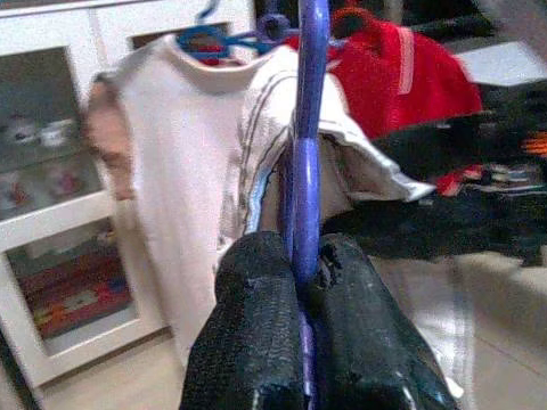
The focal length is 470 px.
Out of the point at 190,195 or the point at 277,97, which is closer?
the point at 277,97

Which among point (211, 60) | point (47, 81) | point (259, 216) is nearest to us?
point (259, 216)

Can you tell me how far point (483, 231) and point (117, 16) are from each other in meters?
0.90

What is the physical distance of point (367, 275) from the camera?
0.254ft

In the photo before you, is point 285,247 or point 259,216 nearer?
point 285,247

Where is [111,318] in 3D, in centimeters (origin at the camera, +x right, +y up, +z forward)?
(-41.5, -29.2, 116.5)

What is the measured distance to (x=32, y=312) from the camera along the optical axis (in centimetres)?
106.4

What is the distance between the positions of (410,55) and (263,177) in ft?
2.11

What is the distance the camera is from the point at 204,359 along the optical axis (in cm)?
6.5

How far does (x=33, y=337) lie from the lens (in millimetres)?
1006

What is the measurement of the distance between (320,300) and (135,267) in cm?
108.8

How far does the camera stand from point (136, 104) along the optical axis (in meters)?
0.62

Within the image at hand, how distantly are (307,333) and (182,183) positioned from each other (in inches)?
23.62

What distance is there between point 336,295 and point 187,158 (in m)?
0.58

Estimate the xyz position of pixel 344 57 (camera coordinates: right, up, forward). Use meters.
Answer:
(0.095, 0.195, 0.618)

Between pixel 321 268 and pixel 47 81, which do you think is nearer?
pixel 321 268

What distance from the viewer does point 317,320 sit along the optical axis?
7.1cm

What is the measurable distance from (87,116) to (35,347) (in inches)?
25.48

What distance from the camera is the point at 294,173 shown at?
8.9 centimetres

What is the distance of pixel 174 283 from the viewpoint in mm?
736

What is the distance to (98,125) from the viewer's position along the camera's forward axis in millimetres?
639

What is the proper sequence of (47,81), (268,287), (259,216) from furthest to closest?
(47,81) → (259,216) → (268,287)

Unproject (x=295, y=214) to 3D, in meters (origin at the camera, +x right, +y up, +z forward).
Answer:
(0.004, -0.002, 0.087)
